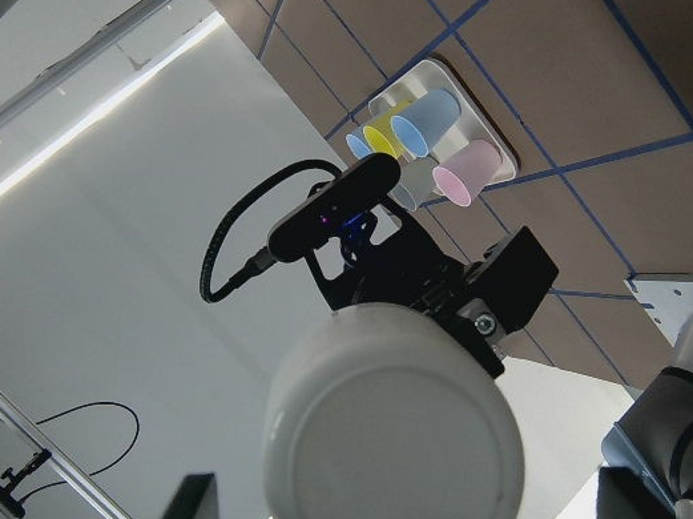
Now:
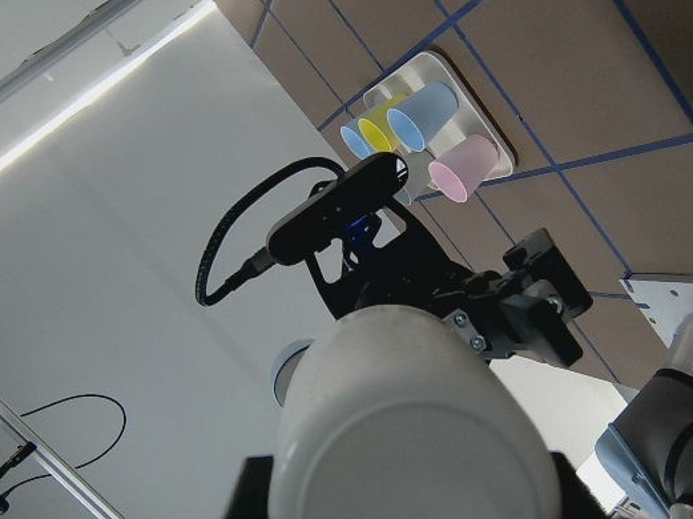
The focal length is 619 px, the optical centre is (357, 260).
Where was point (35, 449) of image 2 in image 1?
[50, 456]
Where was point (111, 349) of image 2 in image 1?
[124, 359]
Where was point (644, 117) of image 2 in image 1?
[641, 119]
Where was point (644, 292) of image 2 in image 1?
[648, 292]
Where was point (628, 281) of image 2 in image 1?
[632, 281]
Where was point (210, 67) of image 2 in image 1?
[219, 79]
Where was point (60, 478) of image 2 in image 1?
[75, 485]
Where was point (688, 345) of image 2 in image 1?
[692, 343]
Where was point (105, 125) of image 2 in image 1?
[117, 138]
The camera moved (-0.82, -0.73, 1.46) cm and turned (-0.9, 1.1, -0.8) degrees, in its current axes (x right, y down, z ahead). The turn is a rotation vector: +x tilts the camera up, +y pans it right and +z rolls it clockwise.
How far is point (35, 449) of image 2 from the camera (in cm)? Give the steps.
Match in image 1: (50, 456)
Lens distortion: small
With the camera's turn undone = (50, 456) rotated by (0.9, -1.1, 0.8) degrees = (34, 443)
Shift in y = 443 - 449 = -6 px, too small to triangulate
Estimated depth ≈ 127.8 cm
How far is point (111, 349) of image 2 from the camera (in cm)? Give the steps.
Match in image 1: (124, 359)
Lens distortion: small
With the camera's turn undone = (124, 359) rotated by (0.9, -1.1, 0.8) degrees = (110, 346)
Shift in y = 346 - 349 = -3 px, too small to triangulate
Estimated depth ≈ 225.8 cm
